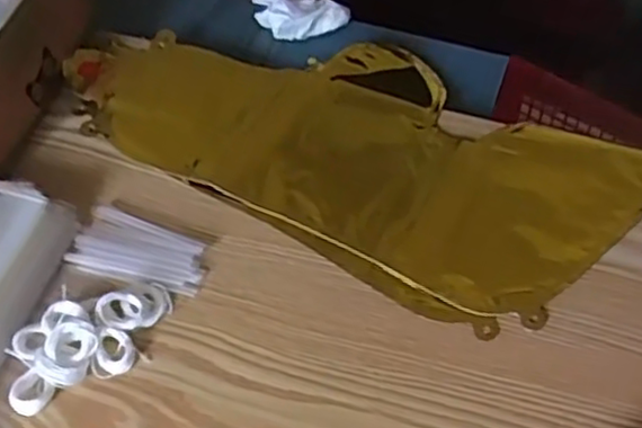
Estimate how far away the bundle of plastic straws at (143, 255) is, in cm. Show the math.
Edges: (79, 232), (202, 280)
True size ~ 8.5 cm
Apparent size = sqrt((202 - 79)**2 + (280 - 232)**2) = 132 px
Focal length ~ 740 px
Distance = focal length * true size / apparent size = 740 * 8.5 / 132 = 47.7 cm
